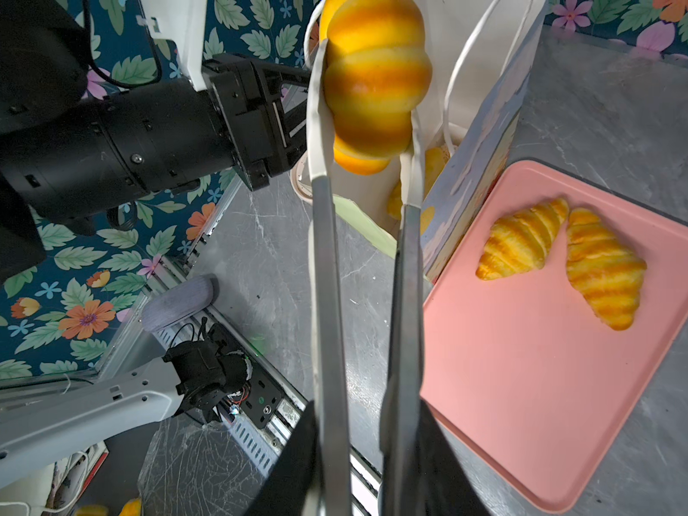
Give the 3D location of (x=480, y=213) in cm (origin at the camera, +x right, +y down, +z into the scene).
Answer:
(21.5, -6.6, 43.8)

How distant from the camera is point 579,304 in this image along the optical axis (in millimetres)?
373

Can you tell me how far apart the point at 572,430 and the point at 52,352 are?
2.944ft

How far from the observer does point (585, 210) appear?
1.221 ft

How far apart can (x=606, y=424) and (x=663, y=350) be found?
10.9cm

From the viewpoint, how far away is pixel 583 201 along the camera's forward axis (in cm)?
39.0

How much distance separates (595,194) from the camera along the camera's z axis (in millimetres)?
384

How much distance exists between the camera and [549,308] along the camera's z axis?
38.5cm

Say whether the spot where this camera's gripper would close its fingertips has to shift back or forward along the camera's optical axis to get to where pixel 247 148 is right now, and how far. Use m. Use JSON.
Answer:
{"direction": "forward", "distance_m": 0.085}

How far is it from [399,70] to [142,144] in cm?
15.1

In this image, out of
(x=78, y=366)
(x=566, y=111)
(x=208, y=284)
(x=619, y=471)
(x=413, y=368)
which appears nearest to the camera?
(x=413, y=368)

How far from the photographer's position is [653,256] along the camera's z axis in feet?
1.15

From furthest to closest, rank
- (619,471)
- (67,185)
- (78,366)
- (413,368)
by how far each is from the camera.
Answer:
(78,366)
(619,471)
(67,185)
(413,368)

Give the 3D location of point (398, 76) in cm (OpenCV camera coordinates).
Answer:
(2.1, -6.3, 10.4)

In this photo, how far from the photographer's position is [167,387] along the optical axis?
0.39m

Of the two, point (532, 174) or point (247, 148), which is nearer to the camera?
point (247, 148)

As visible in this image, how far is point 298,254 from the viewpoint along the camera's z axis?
1.832ft

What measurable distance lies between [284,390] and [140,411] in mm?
208

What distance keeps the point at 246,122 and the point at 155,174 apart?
0.209ft

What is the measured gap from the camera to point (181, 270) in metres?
0.68

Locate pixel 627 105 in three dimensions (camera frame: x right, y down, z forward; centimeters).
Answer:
(41.8, -21.1, 39.1)

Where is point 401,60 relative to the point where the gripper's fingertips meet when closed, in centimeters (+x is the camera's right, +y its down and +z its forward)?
(1.5, -11.6, 0.8)

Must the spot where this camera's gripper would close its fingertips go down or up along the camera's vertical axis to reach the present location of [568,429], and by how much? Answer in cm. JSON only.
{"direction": "down", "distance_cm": 15.9}

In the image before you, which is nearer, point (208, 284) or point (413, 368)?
point (413, 368)

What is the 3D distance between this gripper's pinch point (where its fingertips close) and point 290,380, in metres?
0.46

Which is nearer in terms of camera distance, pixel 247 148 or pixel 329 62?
pixel 329 62

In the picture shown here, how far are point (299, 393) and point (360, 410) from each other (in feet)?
0.37
